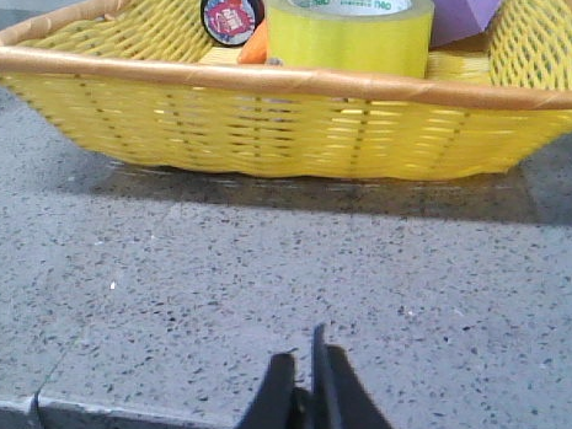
Query: Is the distance from the camera to the yellow basket at (278, 117) smaller than the distance from the camera to the small red-and-black roll at (230, 10)? Reply YES or NO.
Result: YES
Query: Is the distance from the camera to the wide yellow tape at (351, 27) smaller than the distance from the camera to the spot at (486, 247)? Reply YES or NO.
Result: NO
Query: Is the distance from the camera to the spot at (316, 393) smaller than the distance from the camera to the spot at (133, 424)? Reply YES or NO.
Result: YES
Query: Is the distance from the camera to the spot at (220, 78) smaller than the distance from the camera to the spot at (426, 10)? Reply YES or NO.
Result: YES
Query: Is the distance from the camera to the spot at (252, 54) smaller than the distance from the camera to the spot at (214, 299)? Reply YES or NO.
Result: NO
Query: Measure the straight-line distance from the small red-and-black roll at (230, 10) to the wide yellow tape at (351, 27). In millimetres, please. Leave out the unit.
Result: 143
